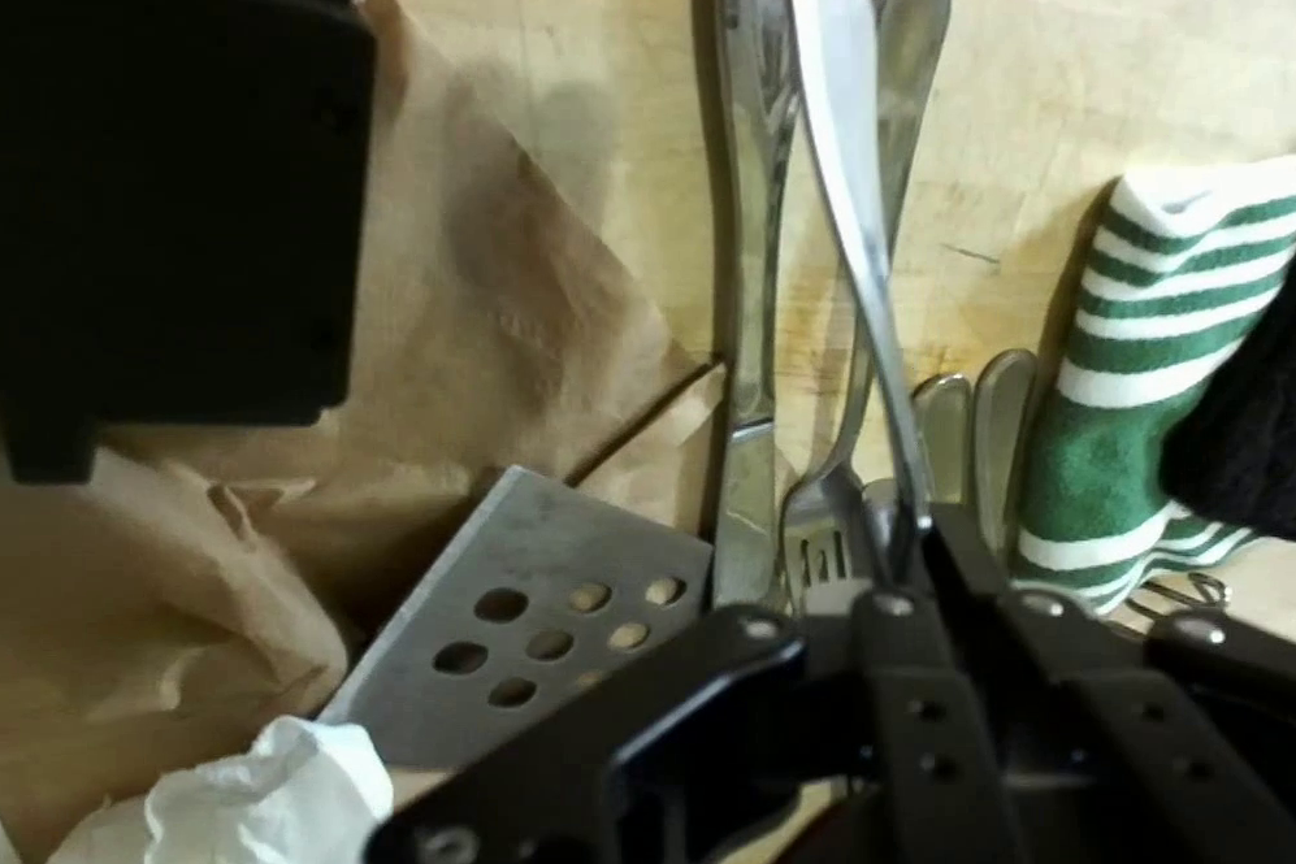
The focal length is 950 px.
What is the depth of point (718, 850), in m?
0.115
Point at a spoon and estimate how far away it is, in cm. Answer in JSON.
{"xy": [859, 229], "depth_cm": 14.7}
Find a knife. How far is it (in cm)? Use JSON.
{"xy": [751, 334], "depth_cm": 24.0}
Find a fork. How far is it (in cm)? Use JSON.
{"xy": [826, 521], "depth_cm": 29.2}
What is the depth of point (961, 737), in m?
0.093
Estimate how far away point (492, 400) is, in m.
0.212
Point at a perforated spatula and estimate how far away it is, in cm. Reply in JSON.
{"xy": [571, 620], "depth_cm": 25.3}
